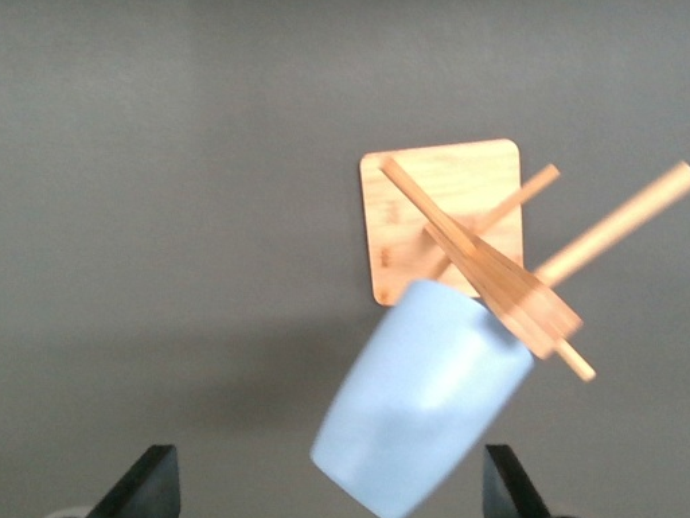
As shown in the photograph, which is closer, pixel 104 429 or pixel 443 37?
pixel 443 37

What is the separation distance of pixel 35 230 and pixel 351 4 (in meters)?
0.416

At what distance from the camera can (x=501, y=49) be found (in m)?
0.529

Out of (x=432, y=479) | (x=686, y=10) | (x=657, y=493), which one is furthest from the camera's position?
(x=657, y=493)

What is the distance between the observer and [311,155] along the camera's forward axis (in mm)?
553

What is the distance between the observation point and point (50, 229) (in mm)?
576

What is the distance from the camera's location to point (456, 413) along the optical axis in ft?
0.801

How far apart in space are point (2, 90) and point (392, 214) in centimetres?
42.9

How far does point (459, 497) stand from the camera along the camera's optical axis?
0.609m

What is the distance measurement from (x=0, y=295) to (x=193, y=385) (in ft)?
0.783

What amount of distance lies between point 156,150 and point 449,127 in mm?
309

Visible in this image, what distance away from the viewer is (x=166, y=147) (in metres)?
0.557

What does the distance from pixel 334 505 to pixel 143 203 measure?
41.5cm

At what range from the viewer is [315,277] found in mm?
574

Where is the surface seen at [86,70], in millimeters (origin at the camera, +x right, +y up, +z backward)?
(-267, 195, -548)

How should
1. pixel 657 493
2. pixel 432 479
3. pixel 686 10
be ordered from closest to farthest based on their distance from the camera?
pixel 432 479 → pixel 686 10 → pixel 657 493

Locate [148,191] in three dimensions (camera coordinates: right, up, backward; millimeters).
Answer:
(-211, 72, -565)

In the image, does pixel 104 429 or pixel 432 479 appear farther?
pixel 104 429

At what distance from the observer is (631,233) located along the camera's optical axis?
553mm

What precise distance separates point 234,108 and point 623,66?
1.311 feet

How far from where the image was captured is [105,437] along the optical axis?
0.613 meters

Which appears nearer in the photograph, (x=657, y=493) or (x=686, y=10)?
(x=686, y=10)

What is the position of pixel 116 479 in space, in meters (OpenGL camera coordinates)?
(-0.277, -0.268, -0.622)
